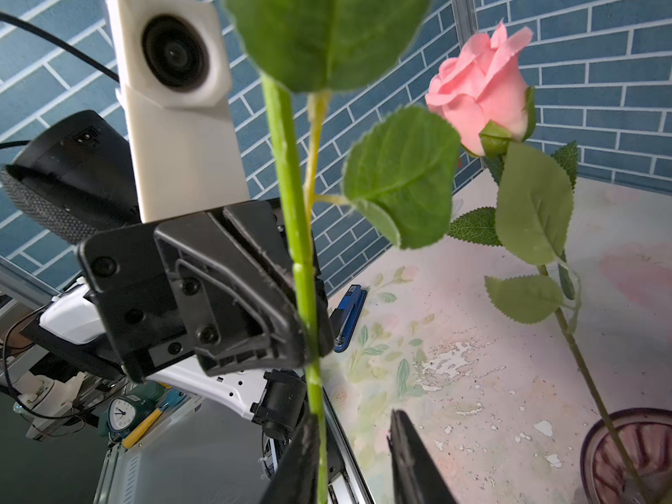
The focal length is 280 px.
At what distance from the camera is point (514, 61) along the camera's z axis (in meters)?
0.133

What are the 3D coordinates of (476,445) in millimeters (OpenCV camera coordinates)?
(201, 259, 386)

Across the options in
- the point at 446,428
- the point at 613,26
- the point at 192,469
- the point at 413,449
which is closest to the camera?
the point at 413,449

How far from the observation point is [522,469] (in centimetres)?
34.4

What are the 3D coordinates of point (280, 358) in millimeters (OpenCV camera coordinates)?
(-18, 33, 91)

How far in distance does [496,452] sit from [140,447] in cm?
81.4

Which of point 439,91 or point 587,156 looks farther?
point 587,156

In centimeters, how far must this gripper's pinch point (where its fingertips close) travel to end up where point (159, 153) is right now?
12.3

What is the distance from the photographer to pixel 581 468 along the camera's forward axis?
0.584 feet

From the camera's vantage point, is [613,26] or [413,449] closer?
[413,449]

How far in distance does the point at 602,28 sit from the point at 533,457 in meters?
0.647

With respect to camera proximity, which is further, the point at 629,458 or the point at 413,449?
the point at 629,458

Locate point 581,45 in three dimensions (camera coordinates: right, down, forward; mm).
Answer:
(447, -353, 509)

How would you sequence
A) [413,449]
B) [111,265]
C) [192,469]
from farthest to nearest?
1. [192,469]
2. [111,265]
3. [413,449]

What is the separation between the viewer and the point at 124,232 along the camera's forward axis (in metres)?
0.102

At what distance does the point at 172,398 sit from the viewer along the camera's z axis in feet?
2.508

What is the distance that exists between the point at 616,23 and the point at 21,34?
2.933 feet

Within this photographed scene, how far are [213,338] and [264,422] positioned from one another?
367mm

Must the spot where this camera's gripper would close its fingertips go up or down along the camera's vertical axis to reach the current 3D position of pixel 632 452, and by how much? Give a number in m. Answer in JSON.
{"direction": "down", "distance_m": 0.078}

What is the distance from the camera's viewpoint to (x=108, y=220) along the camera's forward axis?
6.65 inches

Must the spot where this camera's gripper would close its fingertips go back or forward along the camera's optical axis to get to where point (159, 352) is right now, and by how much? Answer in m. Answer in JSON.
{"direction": "forward", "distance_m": 0.029}

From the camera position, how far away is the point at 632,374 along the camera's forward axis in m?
0.351

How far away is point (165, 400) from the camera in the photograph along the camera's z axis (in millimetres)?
777

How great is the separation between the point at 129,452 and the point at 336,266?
68.1 centimetres

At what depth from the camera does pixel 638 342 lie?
1.218ft

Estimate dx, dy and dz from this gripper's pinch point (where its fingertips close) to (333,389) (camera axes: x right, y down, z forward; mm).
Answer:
(-7, 205, 465)

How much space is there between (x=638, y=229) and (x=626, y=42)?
29.1cm
